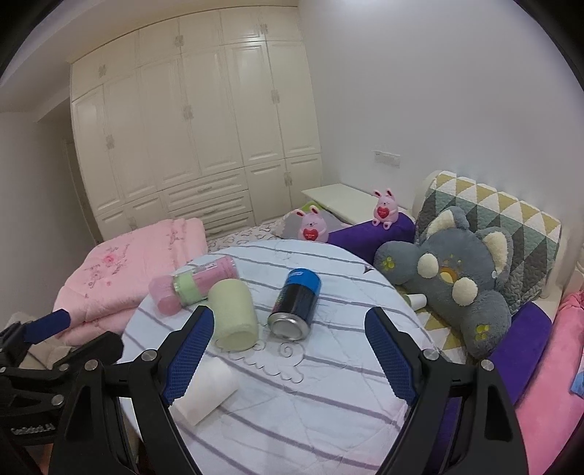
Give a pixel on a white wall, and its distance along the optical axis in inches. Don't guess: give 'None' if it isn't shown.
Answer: (438, 91), 28.0 inches
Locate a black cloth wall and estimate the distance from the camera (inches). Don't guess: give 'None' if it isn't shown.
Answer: None
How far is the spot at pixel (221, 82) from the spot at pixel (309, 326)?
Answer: 81.9 inches.
